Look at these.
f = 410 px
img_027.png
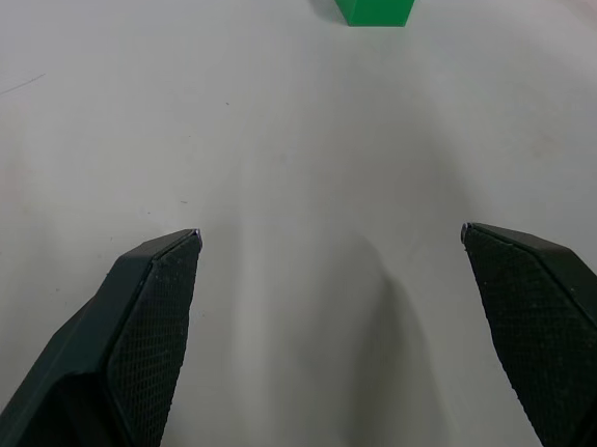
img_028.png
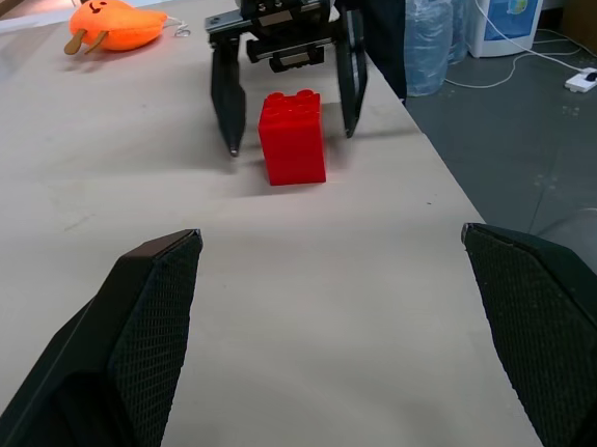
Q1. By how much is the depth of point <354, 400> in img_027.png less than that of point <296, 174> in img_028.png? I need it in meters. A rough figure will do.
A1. 0.12 meters

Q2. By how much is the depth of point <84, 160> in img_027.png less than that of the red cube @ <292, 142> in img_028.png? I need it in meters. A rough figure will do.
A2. 0.08 meters

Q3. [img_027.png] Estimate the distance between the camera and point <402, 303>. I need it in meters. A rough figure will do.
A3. about 0.12 meters

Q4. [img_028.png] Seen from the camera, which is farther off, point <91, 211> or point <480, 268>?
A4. point <91, 211>

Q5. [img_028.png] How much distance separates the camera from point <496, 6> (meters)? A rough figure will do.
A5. about 1.41 meters

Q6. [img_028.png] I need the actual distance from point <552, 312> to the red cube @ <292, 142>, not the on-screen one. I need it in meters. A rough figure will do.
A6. about 0.16 meters

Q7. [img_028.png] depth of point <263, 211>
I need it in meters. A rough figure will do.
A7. about 0.22 meters

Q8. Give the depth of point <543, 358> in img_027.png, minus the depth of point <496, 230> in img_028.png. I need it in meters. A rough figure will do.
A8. -0.02 meters

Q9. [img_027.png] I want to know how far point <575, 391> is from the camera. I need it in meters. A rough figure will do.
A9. about 0.06 meters

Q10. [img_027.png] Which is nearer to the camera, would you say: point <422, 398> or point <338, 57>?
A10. point <422, 398>

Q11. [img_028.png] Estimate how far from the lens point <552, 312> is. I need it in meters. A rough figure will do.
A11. about 0.07 meters

